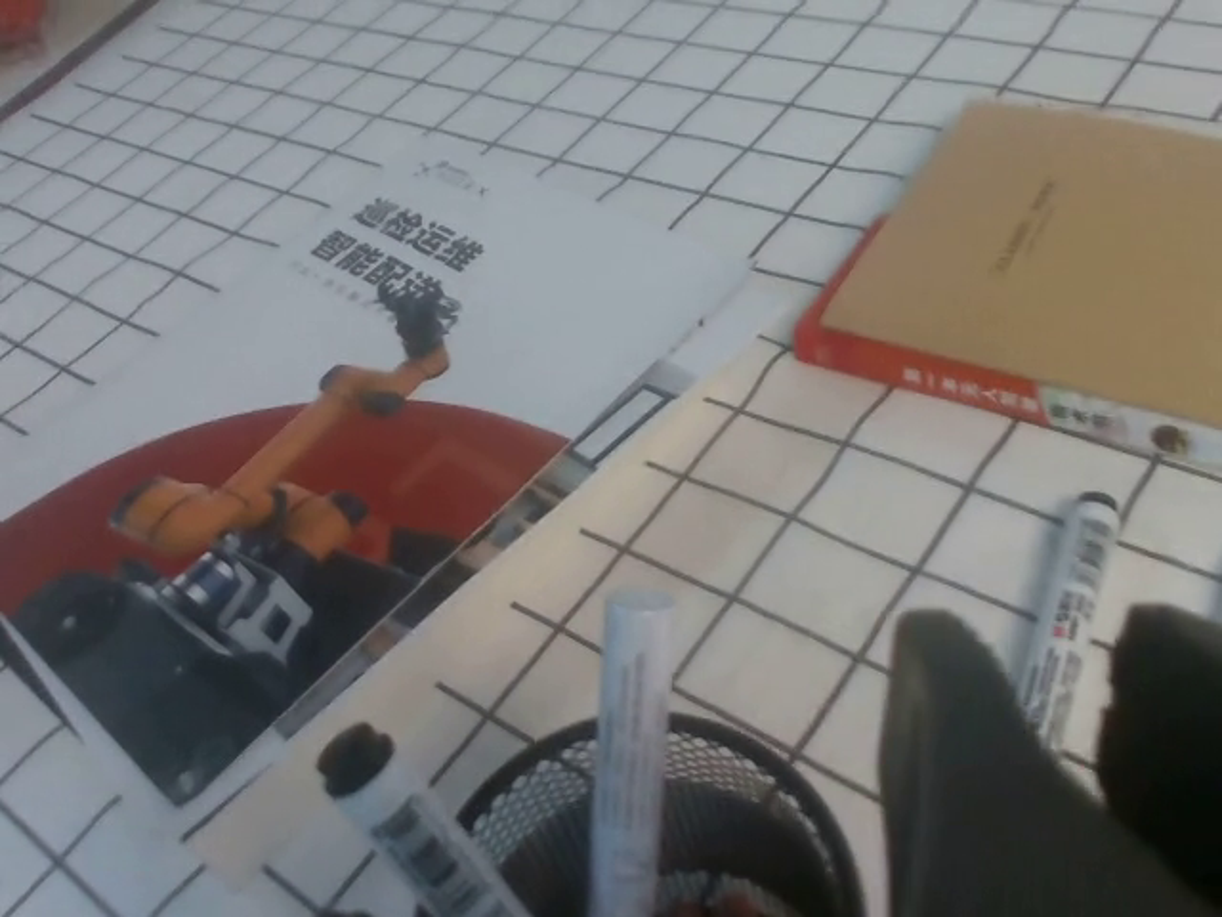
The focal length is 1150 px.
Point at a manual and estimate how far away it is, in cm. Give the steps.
Position in the image: (264, 501)
Opposite edges: (42, 696), (592, 204)
Span in the image = √((592 - 42)² + (696 - 204)²) = 738 px
True span ≈ 29.1 cm
Depth = focal length · true span / span in the image = 1150 · 29.1 / 738 = 45.3 cm
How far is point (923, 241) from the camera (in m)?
0.46
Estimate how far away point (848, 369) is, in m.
0.46
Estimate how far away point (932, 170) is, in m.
0.49
